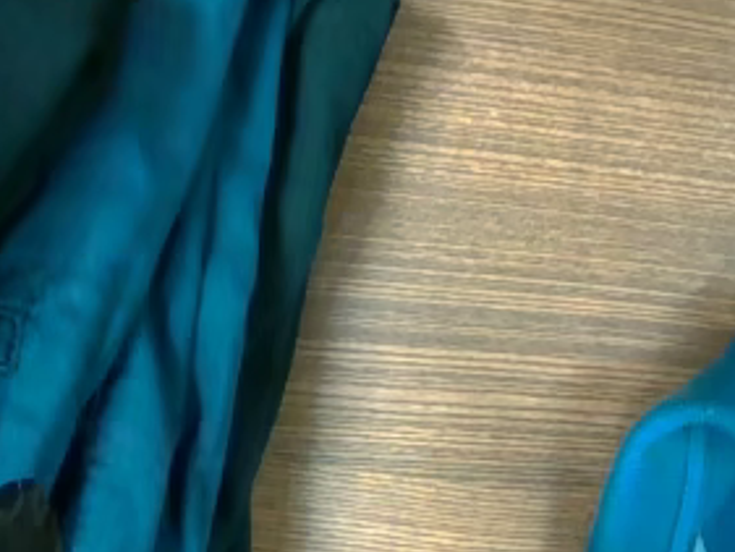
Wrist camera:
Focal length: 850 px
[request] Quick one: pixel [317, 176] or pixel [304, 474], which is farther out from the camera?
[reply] pixel [304, 474]
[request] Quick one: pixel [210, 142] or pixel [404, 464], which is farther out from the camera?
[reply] pixel [404, 464]
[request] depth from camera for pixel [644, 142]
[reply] 282 millimetres
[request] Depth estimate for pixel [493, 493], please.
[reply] 279 millimetres
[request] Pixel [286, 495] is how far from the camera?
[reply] 279 millimetres
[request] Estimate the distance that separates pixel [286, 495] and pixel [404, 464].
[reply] 38 millimetres
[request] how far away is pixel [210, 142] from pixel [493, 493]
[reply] 145 millimetres
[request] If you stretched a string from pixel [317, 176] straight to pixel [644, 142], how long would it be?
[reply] 118 millimetres
